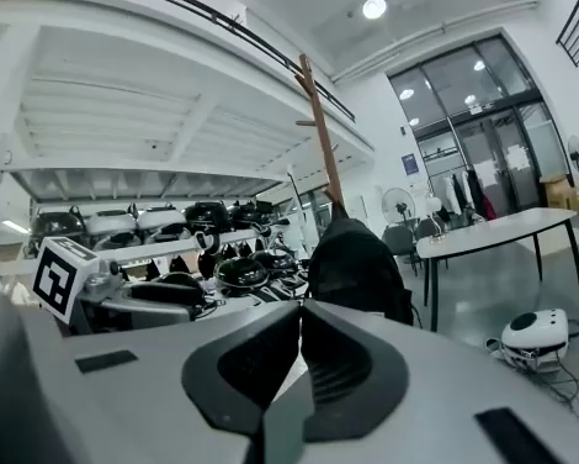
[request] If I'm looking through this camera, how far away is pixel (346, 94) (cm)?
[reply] That's 416.1 centimeters.
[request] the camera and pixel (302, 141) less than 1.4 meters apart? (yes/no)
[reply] no
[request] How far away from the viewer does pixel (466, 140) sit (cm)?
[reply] Its depth is about 283.7 centimeters.
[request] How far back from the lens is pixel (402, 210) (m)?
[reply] Depth: 3.177 meters.
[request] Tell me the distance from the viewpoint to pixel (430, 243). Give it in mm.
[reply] Maybe 1248 millimeters.
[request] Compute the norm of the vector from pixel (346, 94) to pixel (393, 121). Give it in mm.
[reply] About 1587 millimeters apart.
